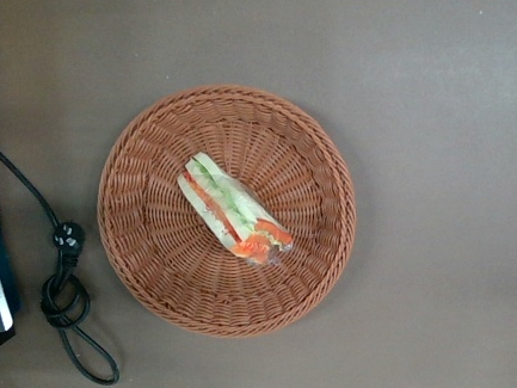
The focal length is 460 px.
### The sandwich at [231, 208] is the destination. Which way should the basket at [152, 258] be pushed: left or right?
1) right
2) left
1)

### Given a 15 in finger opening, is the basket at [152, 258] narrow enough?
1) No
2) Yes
2)

